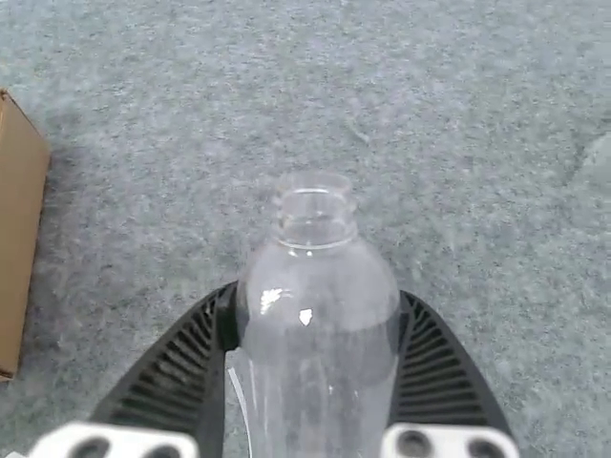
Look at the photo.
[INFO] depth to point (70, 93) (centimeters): 32.3
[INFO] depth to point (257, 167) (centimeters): 29.4
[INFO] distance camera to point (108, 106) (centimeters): 31.8
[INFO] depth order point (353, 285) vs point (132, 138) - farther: point (132, 138)
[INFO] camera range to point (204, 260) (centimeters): 25.6
